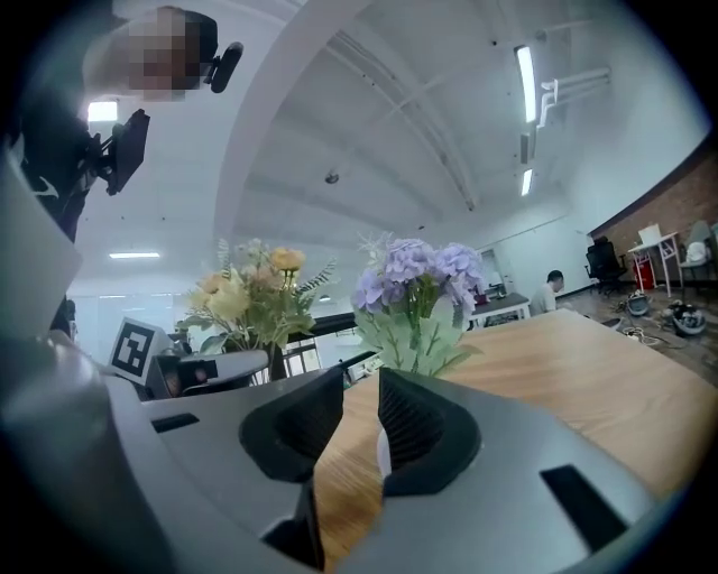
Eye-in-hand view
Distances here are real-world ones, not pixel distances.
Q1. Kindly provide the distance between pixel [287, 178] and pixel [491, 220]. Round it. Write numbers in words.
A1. five hundred fifty-nine centimetres

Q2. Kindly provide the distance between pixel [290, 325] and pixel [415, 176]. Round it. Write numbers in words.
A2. four hundred seven centimetres

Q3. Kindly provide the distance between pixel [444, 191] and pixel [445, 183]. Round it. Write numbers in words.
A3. thirty-two centimetres

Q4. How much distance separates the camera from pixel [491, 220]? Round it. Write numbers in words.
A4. four hundred twenty-six centimetres

